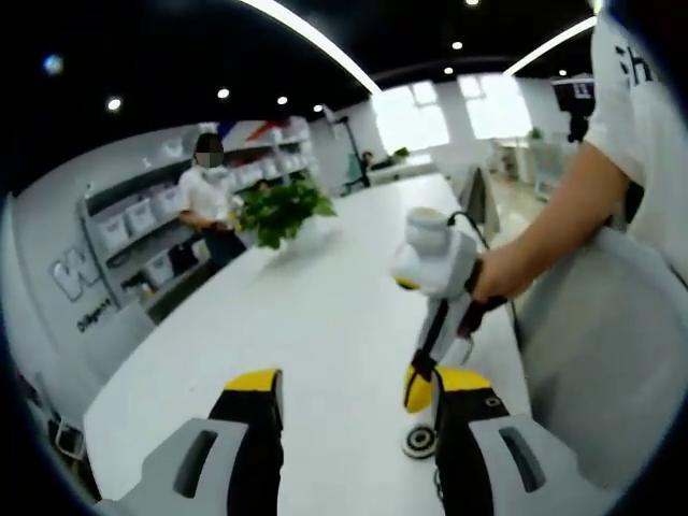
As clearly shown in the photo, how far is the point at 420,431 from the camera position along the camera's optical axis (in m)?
0.188

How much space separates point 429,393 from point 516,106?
5.584 m

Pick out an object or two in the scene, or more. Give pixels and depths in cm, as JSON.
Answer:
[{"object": "wheel", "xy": [419, 441], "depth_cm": 17.8}, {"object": "green plant", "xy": [282, 210], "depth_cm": 74.0}, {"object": "person", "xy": [210, 205], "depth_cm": 128.4}]

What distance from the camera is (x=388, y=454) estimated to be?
18.9 centimetres

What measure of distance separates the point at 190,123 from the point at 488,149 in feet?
17.704

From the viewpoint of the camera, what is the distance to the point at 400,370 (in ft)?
0.971

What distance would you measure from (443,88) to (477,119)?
3.237 ft

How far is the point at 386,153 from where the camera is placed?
457.4 cm

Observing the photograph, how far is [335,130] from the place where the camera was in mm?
1876

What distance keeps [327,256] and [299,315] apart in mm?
316

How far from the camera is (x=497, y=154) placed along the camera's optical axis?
353.0cm

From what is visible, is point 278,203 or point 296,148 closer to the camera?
point 278,203

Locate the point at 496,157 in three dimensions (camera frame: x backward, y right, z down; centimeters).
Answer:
(-358.7, 291.7, -218.2)

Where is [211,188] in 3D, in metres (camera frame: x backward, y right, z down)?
(-1.271, -0.948, -0.516)

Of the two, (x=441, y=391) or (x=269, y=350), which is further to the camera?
(x=269, y=350)

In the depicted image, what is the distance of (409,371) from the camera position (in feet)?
0.751

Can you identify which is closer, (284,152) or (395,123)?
(284,152)

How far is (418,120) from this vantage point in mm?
4015
